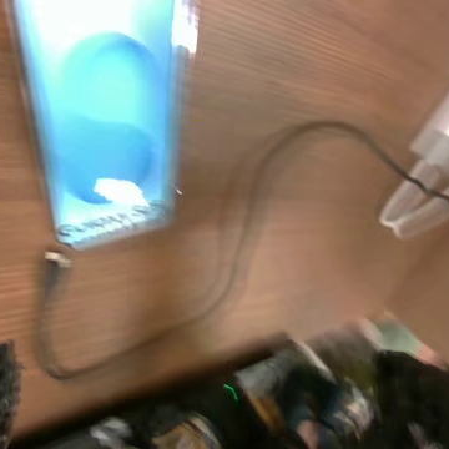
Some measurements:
The phone located at (x=106, y=49) lies roughly 0.149 meters from the fingertips.
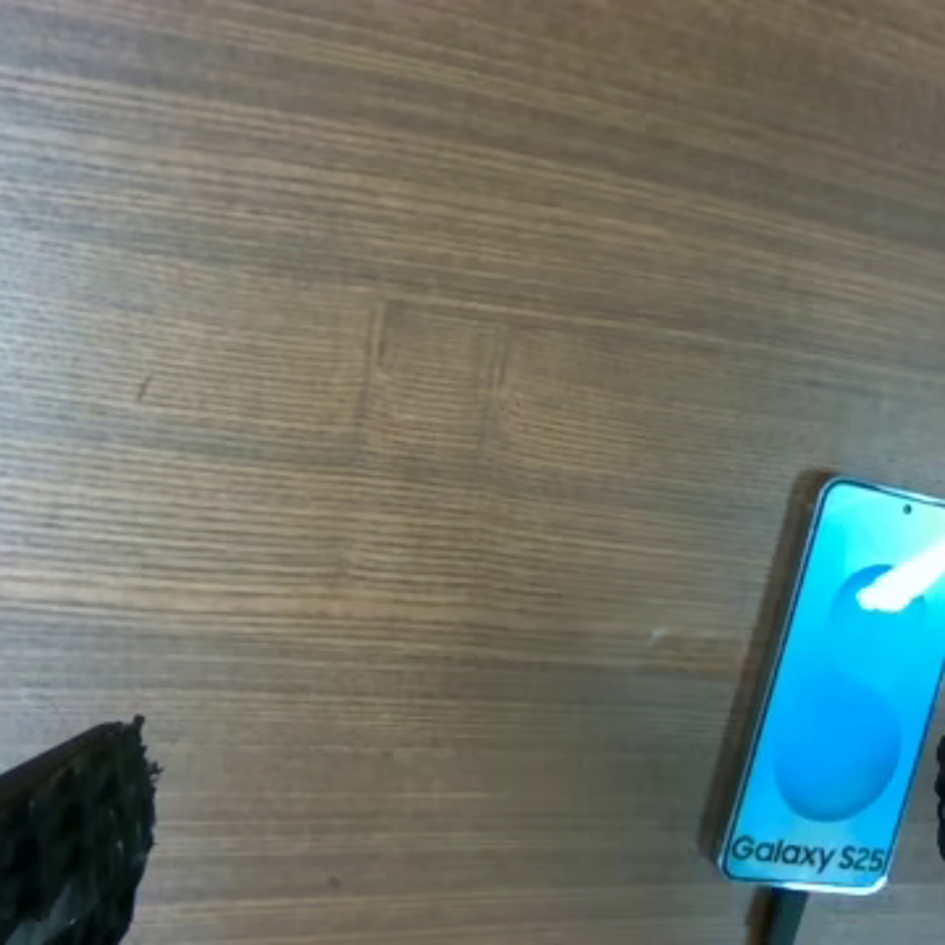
The phone located at (x=872, y=615) lies roughly 0.230 meters from the fingertips.
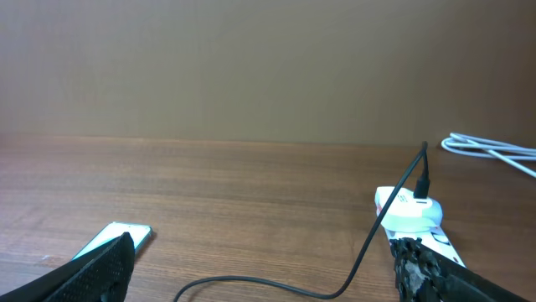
The phone located at (x=140, y=231) lies roughly 0.319 meters from the fingertips.
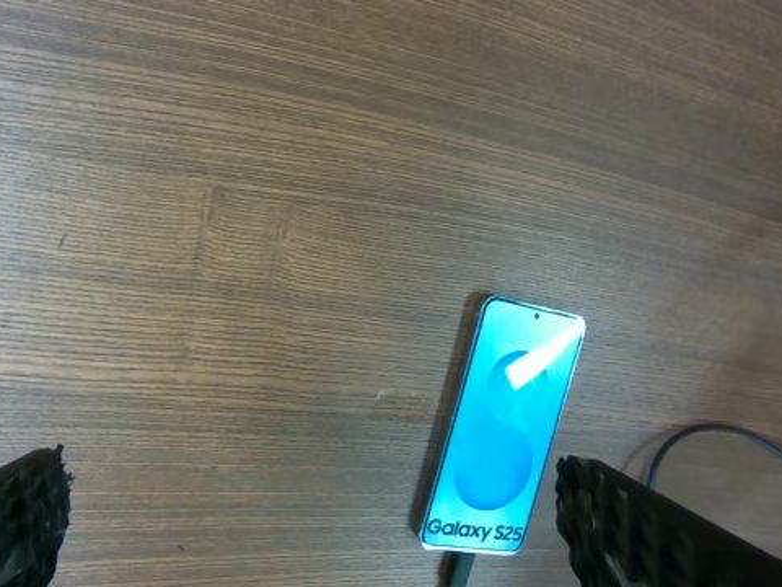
The phone located at (x=527, y=341) lies roughly 0.231 meters from the fingertips.
